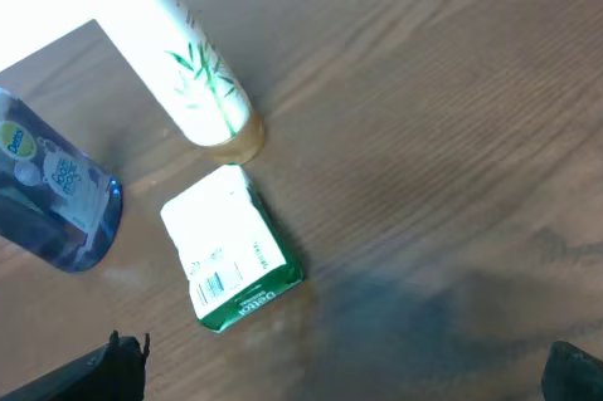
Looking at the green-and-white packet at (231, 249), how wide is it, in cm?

5.3 centimetres

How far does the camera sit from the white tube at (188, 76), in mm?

235 millimetres

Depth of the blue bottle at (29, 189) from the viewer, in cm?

23.4 centimetres

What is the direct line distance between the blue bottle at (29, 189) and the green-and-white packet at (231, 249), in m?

0.129 metres

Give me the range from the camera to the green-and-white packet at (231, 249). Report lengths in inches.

8.4 inches

